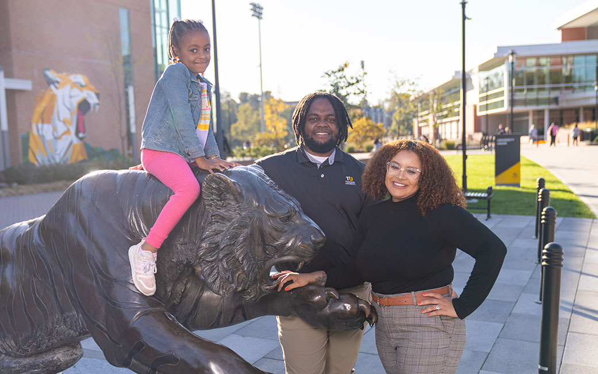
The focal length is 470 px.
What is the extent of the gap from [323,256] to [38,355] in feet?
4.50

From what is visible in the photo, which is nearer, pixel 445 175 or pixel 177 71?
pixel 177 71

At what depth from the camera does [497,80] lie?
5194cm

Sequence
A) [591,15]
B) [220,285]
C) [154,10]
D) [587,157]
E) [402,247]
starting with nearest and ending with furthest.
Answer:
[220,285]
[402,247]
[587,157]
[154,10]
[591,15]

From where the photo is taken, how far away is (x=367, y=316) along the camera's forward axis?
77.3 inches

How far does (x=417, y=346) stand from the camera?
7.38 ft

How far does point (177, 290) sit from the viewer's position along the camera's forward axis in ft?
5.63

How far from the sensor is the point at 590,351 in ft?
12.8

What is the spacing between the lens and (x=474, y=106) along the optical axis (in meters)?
60.9

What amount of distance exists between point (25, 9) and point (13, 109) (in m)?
4.76

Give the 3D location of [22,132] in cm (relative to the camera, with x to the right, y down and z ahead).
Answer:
(-1277, -253, 2178)

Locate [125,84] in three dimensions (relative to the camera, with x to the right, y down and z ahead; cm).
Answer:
(-984, -582, 2680)

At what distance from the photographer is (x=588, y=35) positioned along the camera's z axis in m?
52.2

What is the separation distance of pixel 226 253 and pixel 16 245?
0.98 meters

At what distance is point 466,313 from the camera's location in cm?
217

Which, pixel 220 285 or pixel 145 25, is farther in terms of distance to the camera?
pixel 145 25

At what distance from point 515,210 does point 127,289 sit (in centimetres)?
1075

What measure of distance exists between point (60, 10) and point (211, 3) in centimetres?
1750

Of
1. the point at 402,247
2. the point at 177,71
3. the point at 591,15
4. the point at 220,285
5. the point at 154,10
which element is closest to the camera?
the point at 220,285

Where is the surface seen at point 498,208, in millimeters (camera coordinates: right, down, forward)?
(4751, 499, 11227)

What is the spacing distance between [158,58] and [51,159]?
32.6ft

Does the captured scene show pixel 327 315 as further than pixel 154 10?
No

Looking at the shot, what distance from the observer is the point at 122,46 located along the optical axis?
1048 inches
